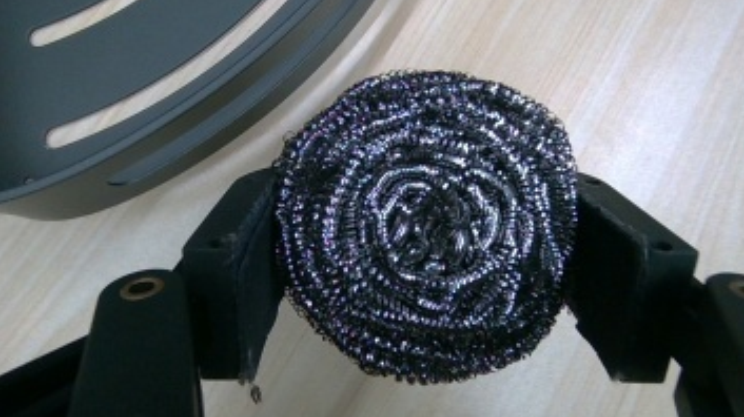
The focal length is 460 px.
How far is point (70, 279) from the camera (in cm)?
15.5
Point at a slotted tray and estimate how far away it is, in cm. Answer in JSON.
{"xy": [13, 89], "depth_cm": 16.7}
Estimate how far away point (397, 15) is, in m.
0.178
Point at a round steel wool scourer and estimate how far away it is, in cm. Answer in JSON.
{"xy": [426, 201], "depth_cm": 8.1}
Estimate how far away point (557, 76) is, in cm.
17.6
